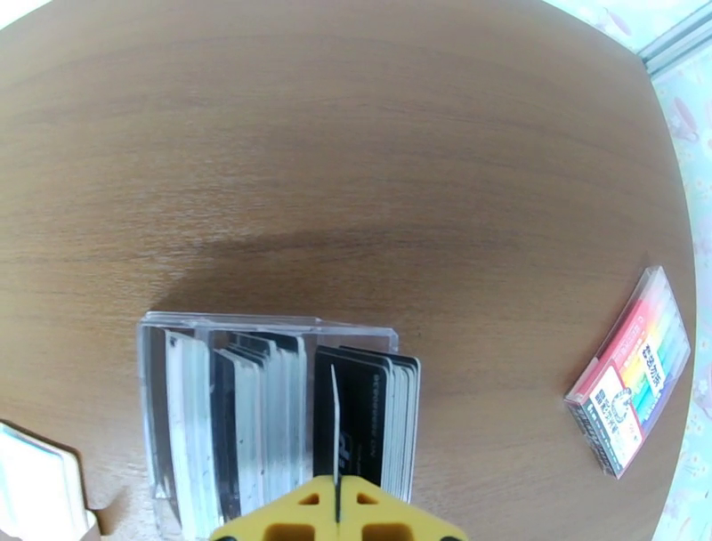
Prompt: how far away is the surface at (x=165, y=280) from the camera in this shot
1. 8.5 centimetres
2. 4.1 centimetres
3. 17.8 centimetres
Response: 3.

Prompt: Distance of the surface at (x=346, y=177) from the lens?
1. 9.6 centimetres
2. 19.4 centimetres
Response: 2.

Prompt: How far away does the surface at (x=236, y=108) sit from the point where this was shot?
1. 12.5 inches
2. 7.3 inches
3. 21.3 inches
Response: 2.

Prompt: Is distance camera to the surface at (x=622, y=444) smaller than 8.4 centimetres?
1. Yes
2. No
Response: 2.

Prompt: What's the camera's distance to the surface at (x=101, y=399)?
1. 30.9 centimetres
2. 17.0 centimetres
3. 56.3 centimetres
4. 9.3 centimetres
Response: 2.

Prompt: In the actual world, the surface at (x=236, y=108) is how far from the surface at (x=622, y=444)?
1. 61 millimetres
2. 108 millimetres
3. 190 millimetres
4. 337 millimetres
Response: 4.

